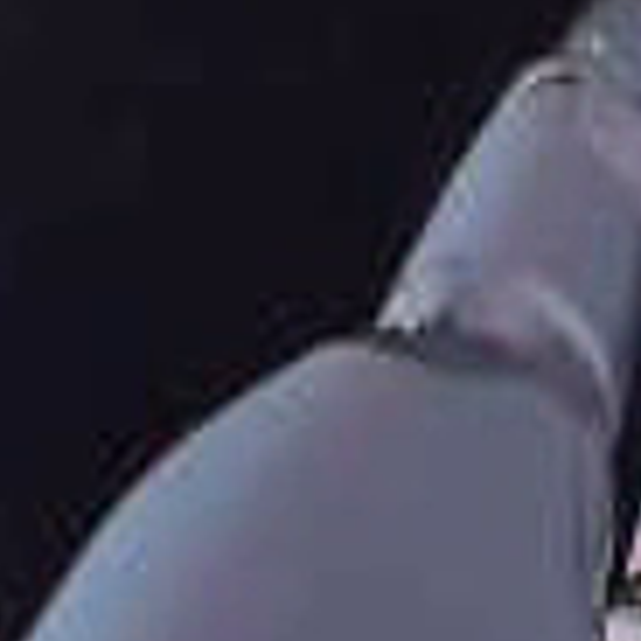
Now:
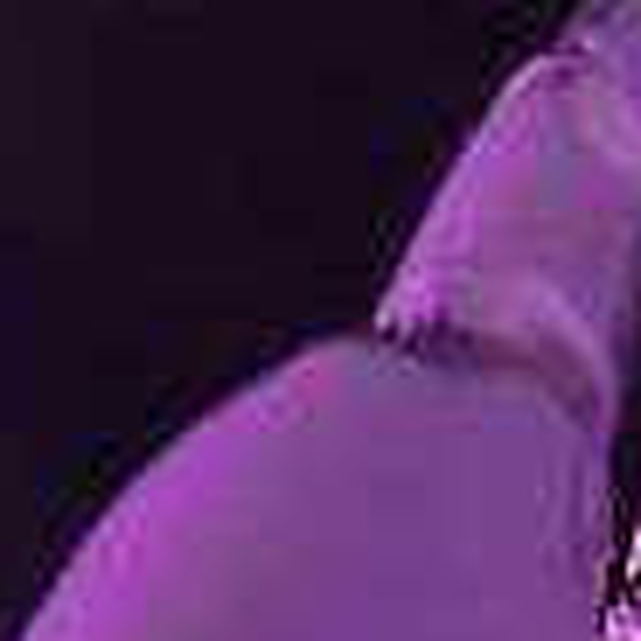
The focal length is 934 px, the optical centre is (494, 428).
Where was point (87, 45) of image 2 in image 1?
[101, 101]
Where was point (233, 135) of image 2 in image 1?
[242, 204]
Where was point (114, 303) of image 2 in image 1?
[117, 359]
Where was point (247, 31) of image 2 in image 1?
[260, 102]
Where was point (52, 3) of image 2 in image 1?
[68, 56]
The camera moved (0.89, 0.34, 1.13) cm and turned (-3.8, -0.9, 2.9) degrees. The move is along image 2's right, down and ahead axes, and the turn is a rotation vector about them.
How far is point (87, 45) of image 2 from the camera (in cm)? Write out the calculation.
Match in image 1: (101, 101)
Lens distortion: too large to triangulate
Estimated depth ≈ 91.9 cm
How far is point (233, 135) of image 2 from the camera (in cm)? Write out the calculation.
Match in image 1: (242, 204)
Lens distortion: too large to triangulate
Estimated depth ≈ 82.2 cm
